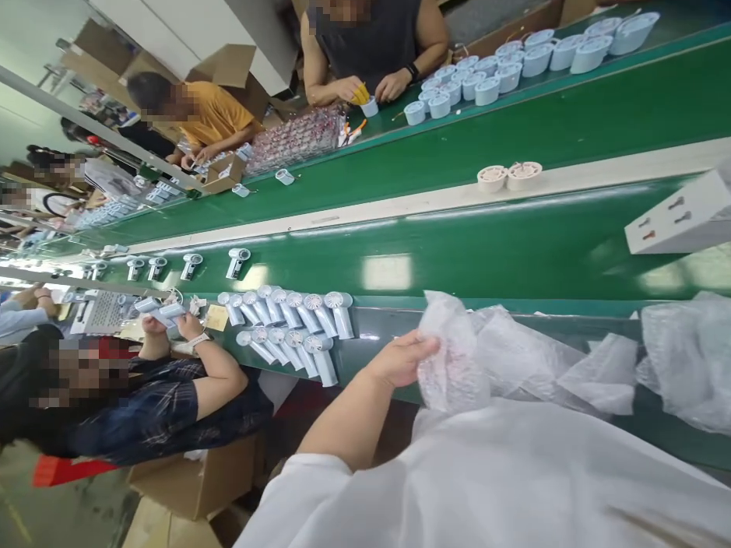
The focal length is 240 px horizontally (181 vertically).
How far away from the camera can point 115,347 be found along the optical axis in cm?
101.5

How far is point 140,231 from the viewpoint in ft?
5.50

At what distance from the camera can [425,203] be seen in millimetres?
696

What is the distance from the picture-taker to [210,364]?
670 millimetres

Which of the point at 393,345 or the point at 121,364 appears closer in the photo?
the point at 393,345

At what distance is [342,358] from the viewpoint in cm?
66.3

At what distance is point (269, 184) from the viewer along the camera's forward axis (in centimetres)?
105.5

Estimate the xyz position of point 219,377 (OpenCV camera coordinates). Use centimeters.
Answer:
(-42.0, 39.7, 64.5)

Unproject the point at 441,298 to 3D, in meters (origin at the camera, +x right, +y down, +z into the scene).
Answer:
(0.106, 0.046, 0.373)

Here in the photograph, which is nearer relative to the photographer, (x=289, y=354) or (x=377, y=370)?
(x=377, y=370)

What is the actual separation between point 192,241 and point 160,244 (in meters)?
0.30

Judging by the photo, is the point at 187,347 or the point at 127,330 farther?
the point at 127,330

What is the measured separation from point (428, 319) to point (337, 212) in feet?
1.82

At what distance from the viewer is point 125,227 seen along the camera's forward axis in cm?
170.7

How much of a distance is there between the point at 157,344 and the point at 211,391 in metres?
0.45

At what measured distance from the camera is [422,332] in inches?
15.21

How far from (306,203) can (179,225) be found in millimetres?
1095

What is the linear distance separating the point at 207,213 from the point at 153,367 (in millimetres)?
1129

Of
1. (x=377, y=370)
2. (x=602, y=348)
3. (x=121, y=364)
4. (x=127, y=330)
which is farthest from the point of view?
(x=127, y=330)

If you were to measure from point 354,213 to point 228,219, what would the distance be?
99.2 centimetres

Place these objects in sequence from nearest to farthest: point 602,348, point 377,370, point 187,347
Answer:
point 377,370
point 602,348
point 187,347

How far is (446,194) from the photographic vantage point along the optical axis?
0.67 metres

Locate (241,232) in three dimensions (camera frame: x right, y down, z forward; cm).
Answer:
(-50.9, -22.5, 93.8)
